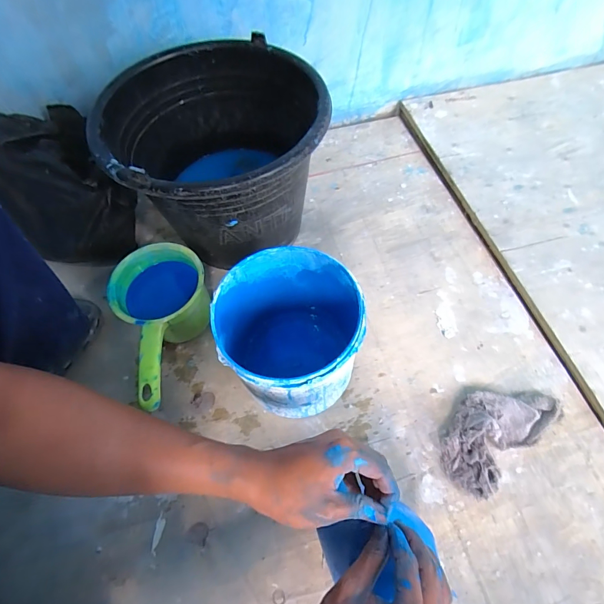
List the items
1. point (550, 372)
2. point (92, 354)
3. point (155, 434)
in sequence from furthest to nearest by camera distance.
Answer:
point (92, 354) > point (550, 372) > point (155, 434)

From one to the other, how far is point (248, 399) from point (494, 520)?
1.205ft

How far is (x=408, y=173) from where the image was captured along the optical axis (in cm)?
74.5

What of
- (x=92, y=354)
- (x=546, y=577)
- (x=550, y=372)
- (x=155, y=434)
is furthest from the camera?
(x=92, y=354)

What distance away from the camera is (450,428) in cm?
50.6

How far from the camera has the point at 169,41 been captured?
1.989 ft

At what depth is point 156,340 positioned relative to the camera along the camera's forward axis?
484mm

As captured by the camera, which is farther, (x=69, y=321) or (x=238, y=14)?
(x=238, y=14)

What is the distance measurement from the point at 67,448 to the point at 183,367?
11.54 inches

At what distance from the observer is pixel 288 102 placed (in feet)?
1.96

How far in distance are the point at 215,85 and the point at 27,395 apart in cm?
53.6

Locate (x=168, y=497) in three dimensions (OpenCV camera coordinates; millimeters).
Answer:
(-183, 268, 500)

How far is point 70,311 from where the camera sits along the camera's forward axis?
1.572ft

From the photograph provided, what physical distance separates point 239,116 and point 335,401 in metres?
0.52

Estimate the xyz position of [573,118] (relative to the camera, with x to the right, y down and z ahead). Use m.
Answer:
(0.597, -0.405, 0.769)

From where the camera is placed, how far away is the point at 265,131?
2.153ft

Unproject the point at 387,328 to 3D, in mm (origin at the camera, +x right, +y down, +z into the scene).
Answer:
(143, 43, 592)

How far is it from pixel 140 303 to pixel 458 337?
528 millimetres

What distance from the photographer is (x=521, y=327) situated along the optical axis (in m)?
0.58

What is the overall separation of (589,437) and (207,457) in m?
0.52

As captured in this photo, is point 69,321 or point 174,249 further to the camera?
point 174,249

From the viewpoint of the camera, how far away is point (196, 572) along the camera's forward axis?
45.7 cm
